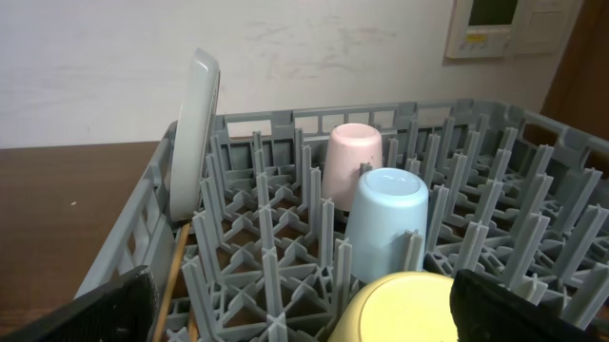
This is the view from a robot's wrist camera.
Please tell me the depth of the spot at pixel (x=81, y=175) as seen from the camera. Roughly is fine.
50 centimetres

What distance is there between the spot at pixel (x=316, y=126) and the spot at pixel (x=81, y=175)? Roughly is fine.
39 centimetres

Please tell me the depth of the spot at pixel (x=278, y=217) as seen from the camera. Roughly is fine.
37 centimetres

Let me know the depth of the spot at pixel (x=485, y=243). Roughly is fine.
32 centimetres

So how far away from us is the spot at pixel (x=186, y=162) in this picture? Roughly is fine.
26 centimetres

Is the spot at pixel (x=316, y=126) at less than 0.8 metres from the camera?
yes

